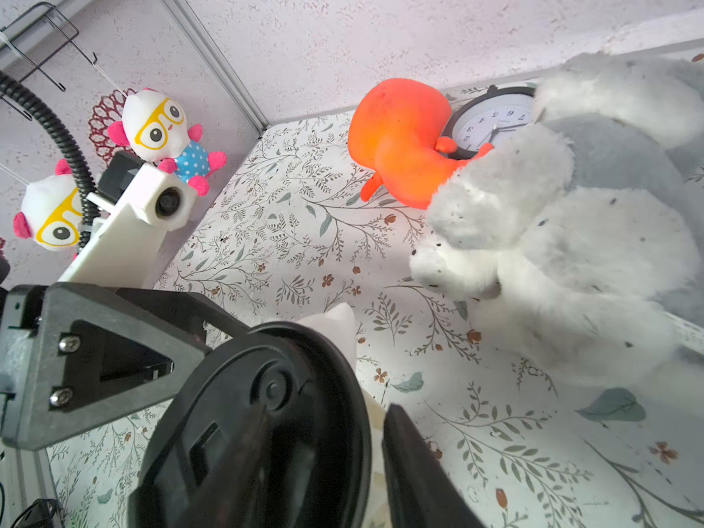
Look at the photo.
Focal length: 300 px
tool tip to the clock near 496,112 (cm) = 38
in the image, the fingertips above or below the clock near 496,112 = below
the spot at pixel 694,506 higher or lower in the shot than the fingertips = lower
